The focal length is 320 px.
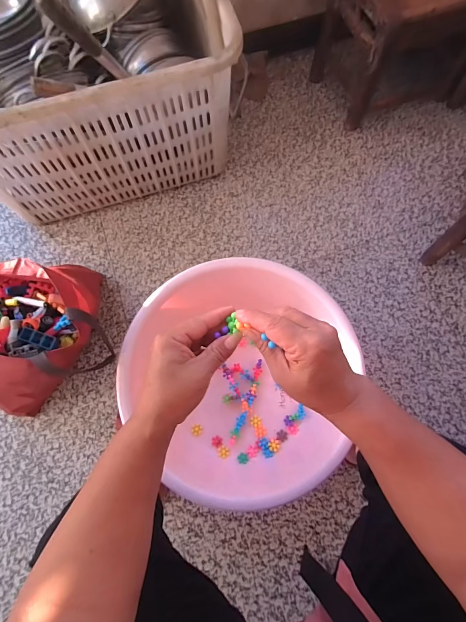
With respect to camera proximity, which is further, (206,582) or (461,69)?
(461,69)

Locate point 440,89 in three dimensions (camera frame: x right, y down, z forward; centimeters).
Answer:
(71.2, -75.9, 109.9)

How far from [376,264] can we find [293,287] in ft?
1.101

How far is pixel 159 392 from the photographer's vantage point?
0.283m

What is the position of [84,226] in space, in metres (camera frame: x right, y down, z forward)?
(-0.439, -0.248, 0.944)

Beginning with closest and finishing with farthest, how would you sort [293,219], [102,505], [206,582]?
[102,505], [206,582], [293,219]

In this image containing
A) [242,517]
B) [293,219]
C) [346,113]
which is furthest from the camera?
[346,113]

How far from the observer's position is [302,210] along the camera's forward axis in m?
0.948

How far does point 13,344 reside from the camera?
0.601 m

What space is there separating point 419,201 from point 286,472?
841 millimetres

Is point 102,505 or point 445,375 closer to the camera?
point 102,505

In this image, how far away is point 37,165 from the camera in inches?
28.75

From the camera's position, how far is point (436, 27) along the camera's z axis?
0.989m

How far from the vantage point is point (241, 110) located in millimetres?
1067

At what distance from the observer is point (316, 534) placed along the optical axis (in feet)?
2.300

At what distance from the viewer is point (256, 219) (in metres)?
0.940

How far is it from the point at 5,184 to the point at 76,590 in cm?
84.7

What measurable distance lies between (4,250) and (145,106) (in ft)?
1.968

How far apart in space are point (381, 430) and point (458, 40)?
1268 mm

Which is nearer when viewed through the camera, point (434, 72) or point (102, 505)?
point (102, 505)

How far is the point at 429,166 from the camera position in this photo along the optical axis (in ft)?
3.262

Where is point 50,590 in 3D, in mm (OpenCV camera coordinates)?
(-141, 216, 247)

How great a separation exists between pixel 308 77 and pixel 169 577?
4.586 ft
